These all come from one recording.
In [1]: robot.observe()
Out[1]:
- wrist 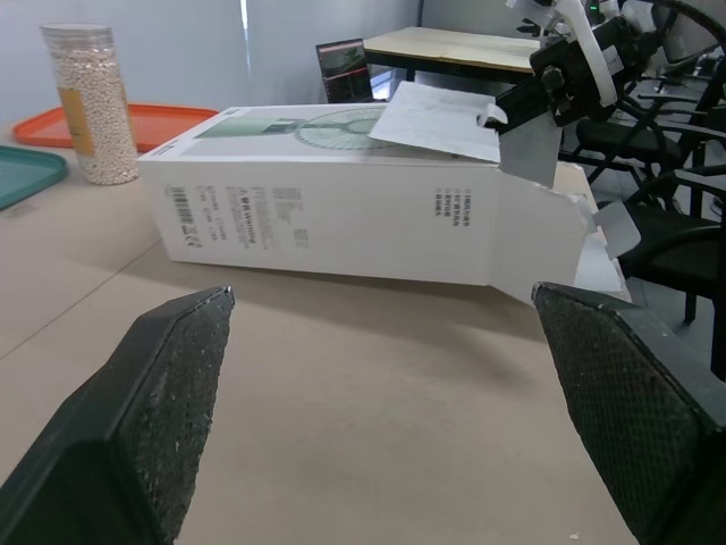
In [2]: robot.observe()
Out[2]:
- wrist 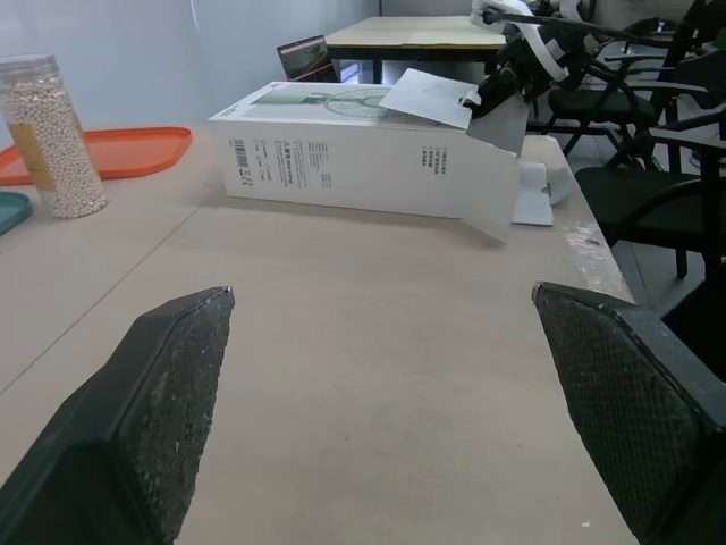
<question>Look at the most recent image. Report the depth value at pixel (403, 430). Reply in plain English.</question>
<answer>It's roughly 22.9cm from the lens.</answer>
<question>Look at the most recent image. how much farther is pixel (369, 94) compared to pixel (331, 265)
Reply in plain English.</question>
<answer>Something like 11.8cm.</answer>
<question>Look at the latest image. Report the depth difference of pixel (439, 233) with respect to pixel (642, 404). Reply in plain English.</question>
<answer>About 33.1cm.</answer>
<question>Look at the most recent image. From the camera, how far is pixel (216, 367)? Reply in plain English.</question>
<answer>The camera is 8.9cm from pixel (216, 367).</answer>
